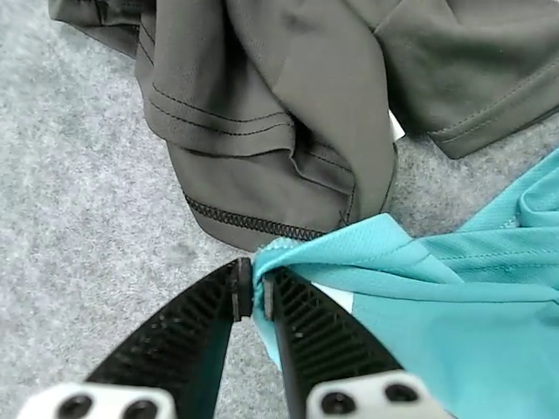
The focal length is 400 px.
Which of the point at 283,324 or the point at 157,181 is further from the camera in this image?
the point at 157,181

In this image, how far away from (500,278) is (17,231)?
23.6 cm

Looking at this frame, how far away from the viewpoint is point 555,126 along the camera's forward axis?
17.7cm

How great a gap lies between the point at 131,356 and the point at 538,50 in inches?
7.60

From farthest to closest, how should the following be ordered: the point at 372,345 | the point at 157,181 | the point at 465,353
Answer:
the point at 157,181 > the point at 465,353 > the point at 372,345

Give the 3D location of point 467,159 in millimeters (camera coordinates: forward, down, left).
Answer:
(182, -21, -90)

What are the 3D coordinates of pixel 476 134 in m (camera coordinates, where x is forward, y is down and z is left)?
(0.177, -0.031, -0.092)

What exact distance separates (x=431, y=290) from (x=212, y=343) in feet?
0.30

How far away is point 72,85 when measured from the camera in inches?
8.21

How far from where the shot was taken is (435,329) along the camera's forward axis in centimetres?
15.0

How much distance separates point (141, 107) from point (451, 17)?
0.15 m

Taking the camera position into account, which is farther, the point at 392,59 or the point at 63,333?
the point at 63,333

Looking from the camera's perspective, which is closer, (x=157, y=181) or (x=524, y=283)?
(x=524, y=283)

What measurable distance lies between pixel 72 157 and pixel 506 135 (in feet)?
0.69

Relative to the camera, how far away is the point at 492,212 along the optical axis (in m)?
0.18

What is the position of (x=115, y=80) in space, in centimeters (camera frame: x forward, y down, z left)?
(20.5, -6.4, 7.9)

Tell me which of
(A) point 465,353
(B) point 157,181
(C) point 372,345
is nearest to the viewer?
(C) point 372,345

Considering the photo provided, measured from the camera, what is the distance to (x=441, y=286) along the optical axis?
0.497ft

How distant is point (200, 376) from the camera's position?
0.270 ft

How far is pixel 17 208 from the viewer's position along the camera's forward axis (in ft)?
0.70

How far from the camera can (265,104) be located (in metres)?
0.18

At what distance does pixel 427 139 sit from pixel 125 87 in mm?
151

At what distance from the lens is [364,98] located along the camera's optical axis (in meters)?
0.15
